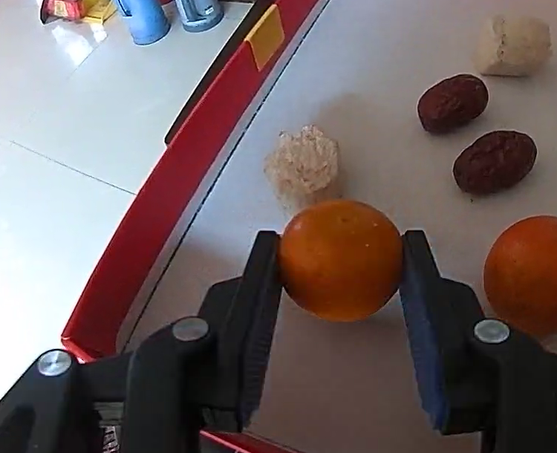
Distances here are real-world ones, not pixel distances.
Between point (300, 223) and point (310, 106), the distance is 7.1 cm.
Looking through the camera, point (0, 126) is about 144.4 cm away.
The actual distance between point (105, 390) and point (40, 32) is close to 218.0 cm.
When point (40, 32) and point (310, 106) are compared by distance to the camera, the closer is point (310, 106).
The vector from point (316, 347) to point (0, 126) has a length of 172.4 cm.
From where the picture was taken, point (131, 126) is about 130.2 cm away.
